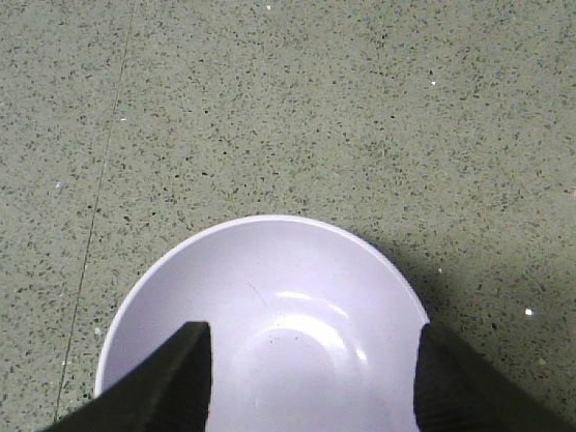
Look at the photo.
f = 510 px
how much further forward from fingertips to the bowl located at (316,320)
A. 11.3 centimeters
B. 5.5 centimeters
C. 23.1 centimeters
A
